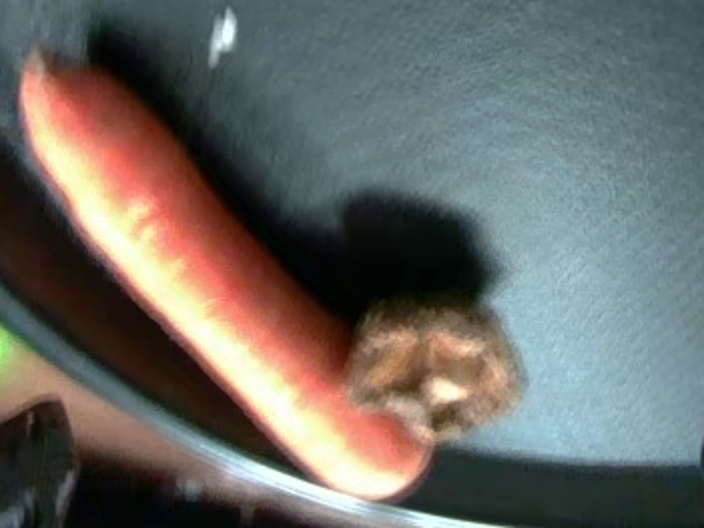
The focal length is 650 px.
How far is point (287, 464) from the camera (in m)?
0.186
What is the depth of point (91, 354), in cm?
15.1
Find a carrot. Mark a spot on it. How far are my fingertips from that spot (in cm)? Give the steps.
Where the fingertips would meet: at (387, 430), depth ≈ 9.5 cm
Carrot: at (203, 290), depth ≈ 12.9 cm
Forward = object depth − fingertip depth = 12.9 − 9.5 = 3.4 cm
Right of the fingertips ≈ -3.7 cm
Down from the fingertips ≈ -1.6 cm
Distance = √(forward² + right² + down²) = √(3.4² + (-3.7)² + (-1.6)²) = 5.3 cm
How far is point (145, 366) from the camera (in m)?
0.160
